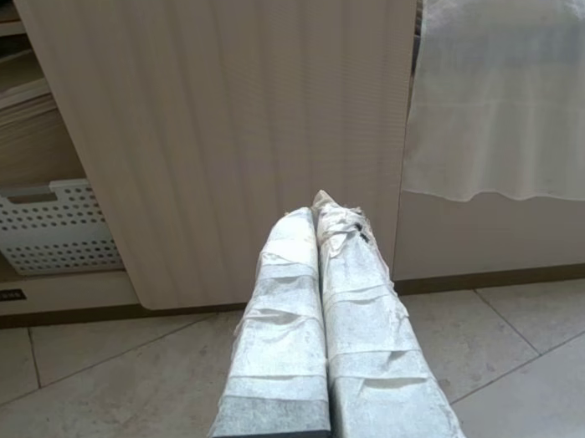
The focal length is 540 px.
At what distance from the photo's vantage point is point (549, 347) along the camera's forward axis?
2.662 ft

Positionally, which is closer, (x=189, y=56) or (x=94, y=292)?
(x=189, y=56)

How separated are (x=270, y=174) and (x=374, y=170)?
0.14 metres

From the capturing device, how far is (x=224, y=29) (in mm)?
573

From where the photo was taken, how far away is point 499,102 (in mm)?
657

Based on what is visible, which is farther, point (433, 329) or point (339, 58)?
point (433, 329)

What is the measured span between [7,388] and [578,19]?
3.104 ft

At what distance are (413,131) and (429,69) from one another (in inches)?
3.14

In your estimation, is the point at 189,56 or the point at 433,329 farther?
the point at 433,329

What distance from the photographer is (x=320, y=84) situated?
0.62 metres

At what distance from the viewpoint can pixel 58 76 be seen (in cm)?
58.6

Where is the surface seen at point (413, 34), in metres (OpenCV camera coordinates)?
(0.130, -0.199, 0.595)

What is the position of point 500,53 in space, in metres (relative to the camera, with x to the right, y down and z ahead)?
(0.235, -0.187, 0.623)

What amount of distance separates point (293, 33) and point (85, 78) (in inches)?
9.16

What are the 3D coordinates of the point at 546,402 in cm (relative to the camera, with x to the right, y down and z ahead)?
(35.7, 25.8, 74.8)

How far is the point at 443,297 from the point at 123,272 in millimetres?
525

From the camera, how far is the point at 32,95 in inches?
28.65

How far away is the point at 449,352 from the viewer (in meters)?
0.82

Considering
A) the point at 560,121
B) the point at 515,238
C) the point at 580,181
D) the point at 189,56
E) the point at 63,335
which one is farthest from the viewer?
the point at 63,335

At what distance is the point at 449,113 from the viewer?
65.9cm

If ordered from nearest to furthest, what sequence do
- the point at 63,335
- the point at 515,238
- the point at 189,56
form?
the point at 189,56
the point at 515,238
the point at 63,335

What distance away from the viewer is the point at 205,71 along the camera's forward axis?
60.2cm

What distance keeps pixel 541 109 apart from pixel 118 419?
0.72 meters
